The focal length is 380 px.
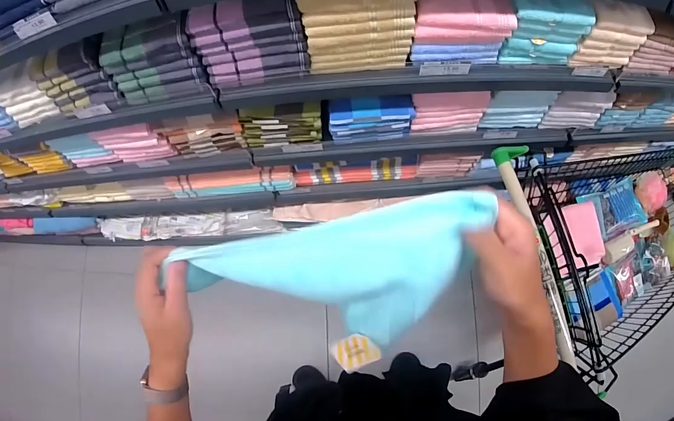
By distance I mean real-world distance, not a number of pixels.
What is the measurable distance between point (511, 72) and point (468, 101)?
13.3 cm

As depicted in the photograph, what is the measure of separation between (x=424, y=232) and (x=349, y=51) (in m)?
0.478

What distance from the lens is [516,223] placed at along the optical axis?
27.1 centimetres

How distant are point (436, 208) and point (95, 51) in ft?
2.226

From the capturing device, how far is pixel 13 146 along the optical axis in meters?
0.816

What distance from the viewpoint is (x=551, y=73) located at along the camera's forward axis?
72.1 cm

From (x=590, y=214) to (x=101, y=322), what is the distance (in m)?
2.166

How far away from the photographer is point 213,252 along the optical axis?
326mm

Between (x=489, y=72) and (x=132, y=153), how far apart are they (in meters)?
0.934

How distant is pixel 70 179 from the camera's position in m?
1.094

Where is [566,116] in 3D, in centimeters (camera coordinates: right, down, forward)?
(64.7, -24.6, 89.2)

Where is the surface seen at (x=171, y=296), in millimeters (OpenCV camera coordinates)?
(-163, 88, 345)

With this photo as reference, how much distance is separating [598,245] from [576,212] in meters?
0.123

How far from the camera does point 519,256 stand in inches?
10.50

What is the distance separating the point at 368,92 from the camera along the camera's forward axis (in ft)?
2.602

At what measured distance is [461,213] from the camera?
0.261 meters

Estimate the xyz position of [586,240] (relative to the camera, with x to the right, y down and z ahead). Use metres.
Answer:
(0.740, 0.101, 0.937)

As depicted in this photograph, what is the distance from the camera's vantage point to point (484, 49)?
0.654 m
